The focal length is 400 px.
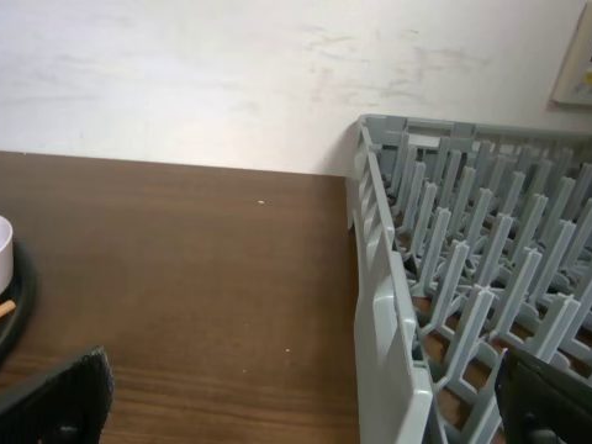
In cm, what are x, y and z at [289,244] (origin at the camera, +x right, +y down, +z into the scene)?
(-0.8, 2.6, 45.5)

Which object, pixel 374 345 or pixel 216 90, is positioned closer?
pixel 374 345

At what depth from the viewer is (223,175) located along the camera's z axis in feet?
1.983

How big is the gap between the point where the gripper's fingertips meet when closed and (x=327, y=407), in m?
0.211

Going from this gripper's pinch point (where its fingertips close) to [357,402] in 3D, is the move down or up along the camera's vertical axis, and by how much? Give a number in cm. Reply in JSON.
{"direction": "down", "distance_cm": 9.5}

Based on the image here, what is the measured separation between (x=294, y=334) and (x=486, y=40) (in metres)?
0.467

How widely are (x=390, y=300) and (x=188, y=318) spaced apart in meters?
0.176

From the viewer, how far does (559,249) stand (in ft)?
1.219

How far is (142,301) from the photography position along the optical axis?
0.361 m

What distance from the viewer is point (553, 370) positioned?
0.079 m

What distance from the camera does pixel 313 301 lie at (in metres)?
0.376

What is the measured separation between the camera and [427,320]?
0.356 metres

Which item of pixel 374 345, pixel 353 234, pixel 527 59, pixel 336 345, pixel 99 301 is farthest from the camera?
pixel 527 59

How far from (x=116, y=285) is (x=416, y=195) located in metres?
0.357

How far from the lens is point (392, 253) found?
0.867 feet

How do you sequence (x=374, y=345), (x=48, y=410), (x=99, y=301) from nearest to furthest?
(x=48, y=410), (x=374, y=345), (x=99, y=301)

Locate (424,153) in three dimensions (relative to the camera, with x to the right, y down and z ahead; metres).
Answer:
(0.192, -0.102, 0.595)

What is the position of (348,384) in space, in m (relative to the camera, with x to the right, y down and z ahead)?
(0.039, 0.122, 0.300)

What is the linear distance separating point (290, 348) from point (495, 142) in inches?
17.60

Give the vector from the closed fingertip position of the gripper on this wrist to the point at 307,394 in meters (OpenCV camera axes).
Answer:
(0.008, 0.090, 0.195)

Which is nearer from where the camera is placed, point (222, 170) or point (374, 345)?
point (374, 345)

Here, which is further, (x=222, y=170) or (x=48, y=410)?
(x=222, y=170)

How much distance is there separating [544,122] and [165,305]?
0.575 metres

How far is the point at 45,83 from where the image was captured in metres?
0.573

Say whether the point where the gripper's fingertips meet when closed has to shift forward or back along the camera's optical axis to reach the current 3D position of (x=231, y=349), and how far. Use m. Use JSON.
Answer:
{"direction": "forward", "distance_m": 0.225}

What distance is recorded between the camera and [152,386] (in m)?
0.286

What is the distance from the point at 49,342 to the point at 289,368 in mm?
189
